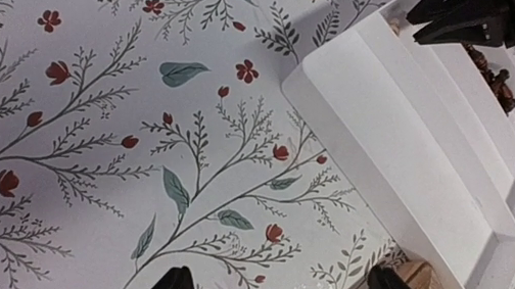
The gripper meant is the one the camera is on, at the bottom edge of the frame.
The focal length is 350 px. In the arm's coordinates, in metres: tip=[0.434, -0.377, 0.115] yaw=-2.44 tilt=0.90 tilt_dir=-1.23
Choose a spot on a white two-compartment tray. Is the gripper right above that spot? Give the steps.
White two-compartment tray: pixel (407, 115)
Spot straight below the gripper: (204, 261)
Gap right in the image ~ 0.166 m
Gap up in the image ~ 0.113 m
Image right, in the arm's axes = (cos(yaw), sin(yaw)) = (cos(-2.44), sin(-2.44)) = (-0.764, -0.645)
Image up, in the arm's axes = (-sin(yaw), cos(yaw)) = (0.645, -0.764)
Move = gap right * image right + gap up * image up = 0.166 * (-0.764, -0.645) + 0.113 * (0.645, -0.764) = (-0.054, -0.193) m
Target = tip + move = (0.434, -0.377) + (-0.054, -0.193) = (0.380, -0.570) m
Distance to move = sqrt((-0.054)**2 + (-0.193)**2) = 0.200 m
Lined up (within 0.02 m)? 0.200 >= 0.02, so no
